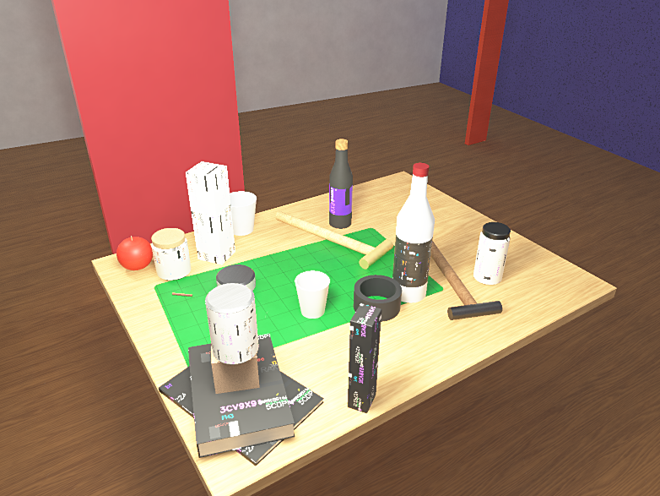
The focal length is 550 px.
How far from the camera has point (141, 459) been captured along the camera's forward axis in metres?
1.66

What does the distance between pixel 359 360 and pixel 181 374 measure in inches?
13.23

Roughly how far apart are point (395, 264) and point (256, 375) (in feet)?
1.34

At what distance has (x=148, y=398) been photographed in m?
1.86

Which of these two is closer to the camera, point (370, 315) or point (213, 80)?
point (370, 315)

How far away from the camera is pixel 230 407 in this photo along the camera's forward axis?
0.89 metres

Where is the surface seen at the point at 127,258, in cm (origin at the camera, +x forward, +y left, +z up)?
(124.6, 45.4, -2.3)

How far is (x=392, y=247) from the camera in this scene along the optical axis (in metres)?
1.36

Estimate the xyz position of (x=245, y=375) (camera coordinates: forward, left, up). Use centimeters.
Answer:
(90.5, 13.8, -20.8)

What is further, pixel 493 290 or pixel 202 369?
pixel 493 290

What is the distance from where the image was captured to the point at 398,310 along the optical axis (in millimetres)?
1156

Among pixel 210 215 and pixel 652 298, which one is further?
pixel 652 298

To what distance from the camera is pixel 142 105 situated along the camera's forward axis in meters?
2.33

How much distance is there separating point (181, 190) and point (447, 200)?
1458 mm

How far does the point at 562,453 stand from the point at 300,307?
1.06 meters

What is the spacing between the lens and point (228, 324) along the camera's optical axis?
32.49 inches

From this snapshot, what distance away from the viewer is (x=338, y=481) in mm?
1596
